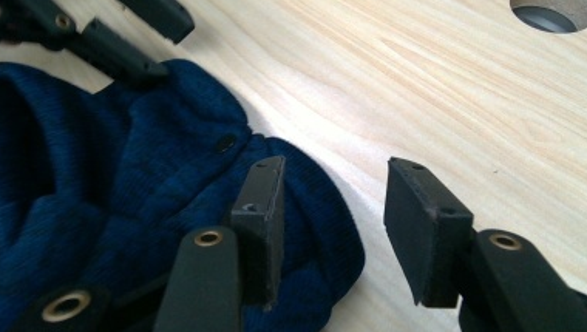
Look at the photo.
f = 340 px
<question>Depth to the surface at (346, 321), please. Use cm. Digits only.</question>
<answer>14.2</answer>
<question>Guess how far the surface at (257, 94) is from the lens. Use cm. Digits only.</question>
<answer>20.0</answer>
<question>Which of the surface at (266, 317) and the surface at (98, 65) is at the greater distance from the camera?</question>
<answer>surface at (98, 65)</answer>
